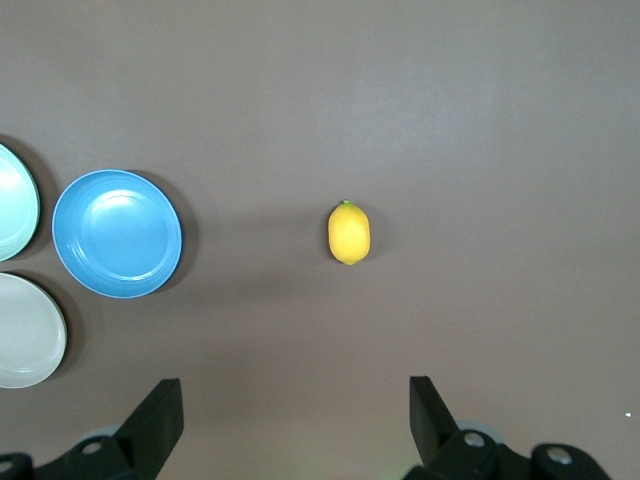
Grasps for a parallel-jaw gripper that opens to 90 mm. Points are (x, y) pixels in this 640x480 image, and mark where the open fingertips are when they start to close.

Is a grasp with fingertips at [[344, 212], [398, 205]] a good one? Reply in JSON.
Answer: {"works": false, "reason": "finger_hits_object"}

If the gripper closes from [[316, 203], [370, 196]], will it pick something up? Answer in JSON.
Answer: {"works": false, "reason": "slips"}

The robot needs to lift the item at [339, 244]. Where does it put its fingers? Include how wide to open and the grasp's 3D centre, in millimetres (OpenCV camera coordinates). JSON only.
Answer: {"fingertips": [[322, 234], [375, 230]], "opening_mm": 79, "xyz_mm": [39, -13, 570]}

